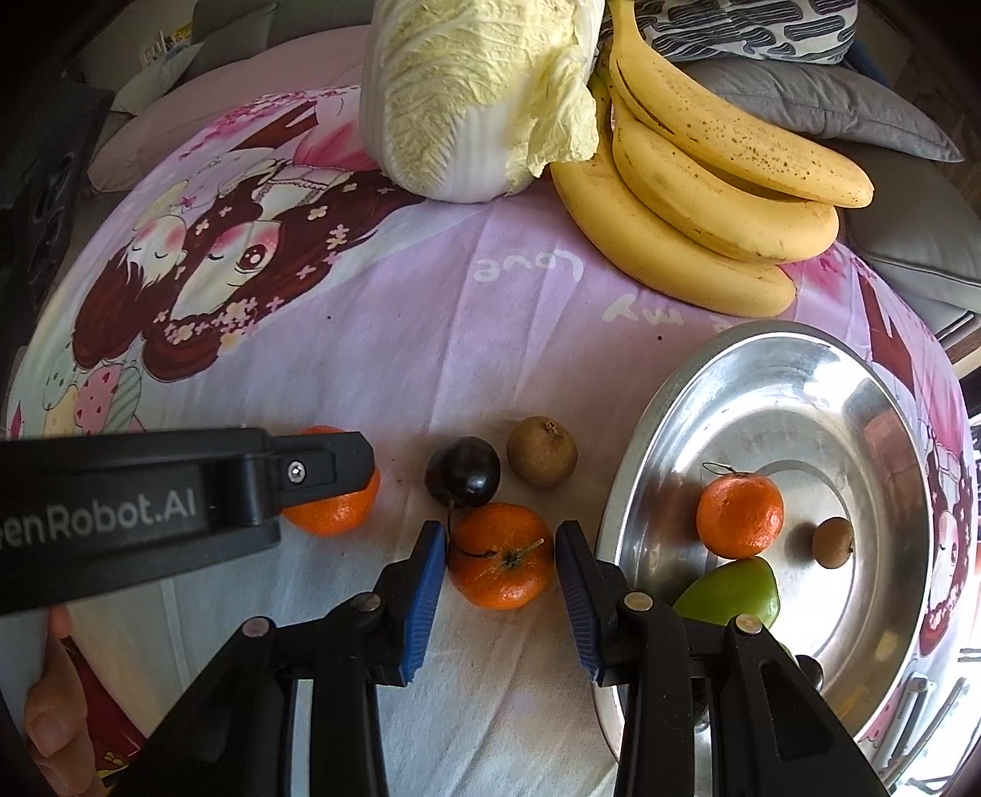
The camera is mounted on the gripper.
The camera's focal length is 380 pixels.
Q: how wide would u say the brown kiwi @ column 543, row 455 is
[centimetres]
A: 2.7 cm
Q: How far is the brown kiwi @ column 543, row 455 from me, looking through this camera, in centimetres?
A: 13.3 cm
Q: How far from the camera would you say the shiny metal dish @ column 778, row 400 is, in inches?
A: 6.1 in
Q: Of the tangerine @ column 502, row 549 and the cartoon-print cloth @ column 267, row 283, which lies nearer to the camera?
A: the tangerine
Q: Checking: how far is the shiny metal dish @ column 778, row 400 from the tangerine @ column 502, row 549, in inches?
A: 6.2 in
